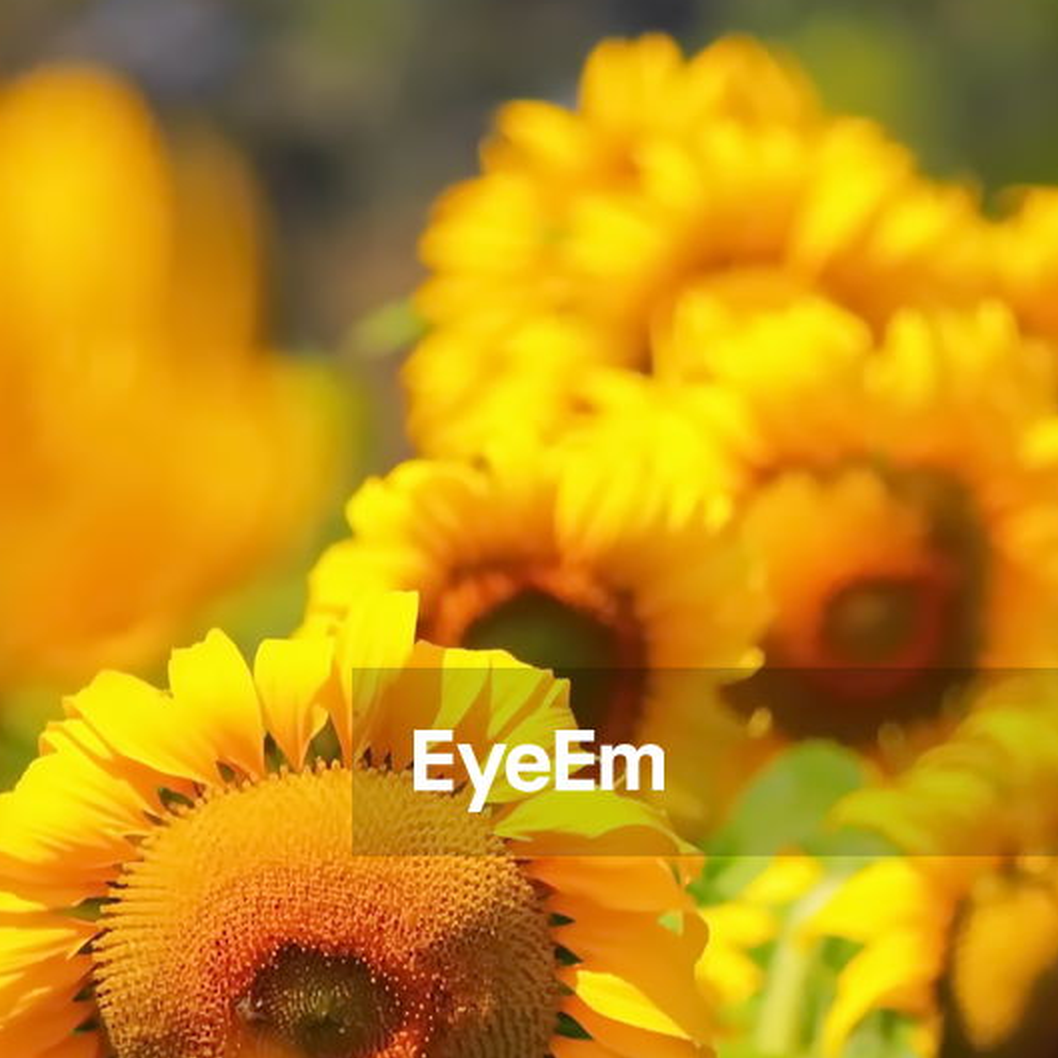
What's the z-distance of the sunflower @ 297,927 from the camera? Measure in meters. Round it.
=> It's 0.81 m away.
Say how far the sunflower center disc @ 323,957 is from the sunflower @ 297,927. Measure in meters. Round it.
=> ~0.01 m
